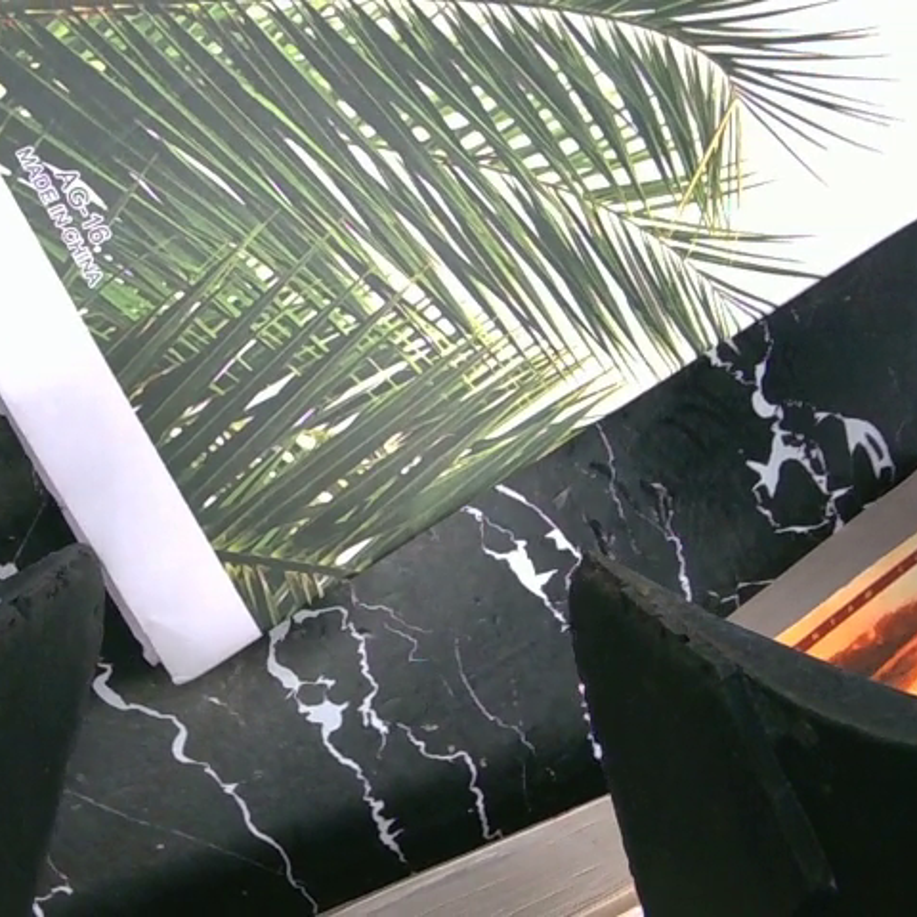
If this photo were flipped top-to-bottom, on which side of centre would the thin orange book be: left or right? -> Right.
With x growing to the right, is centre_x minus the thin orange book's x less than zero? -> Yes.
